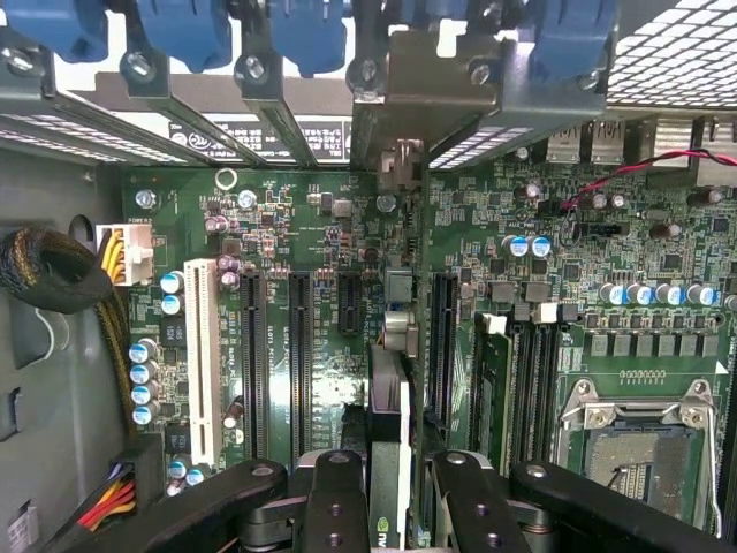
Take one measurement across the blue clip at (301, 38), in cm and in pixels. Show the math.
Actual span ≈ 1.2 cm
Edge pixels: (272, 38), (346, 38)
Span in pixels = 346 - 272 = 74 px
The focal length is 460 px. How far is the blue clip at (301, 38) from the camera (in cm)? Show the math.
Distance from the camera = focal length × actual span / span in pixels = 460 × 1.2 / 74 = 7.5 cm
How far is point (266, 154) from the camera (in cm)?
15.9
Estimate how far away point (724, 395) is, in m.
0.212
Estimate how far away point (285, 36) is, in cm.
7.0
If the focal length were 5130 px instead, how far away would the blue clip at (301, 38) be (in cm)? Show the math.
Distance from the camera = focal length × actual span / span in pixels = 5130 × 1.2 / 74 = 83.2 cm
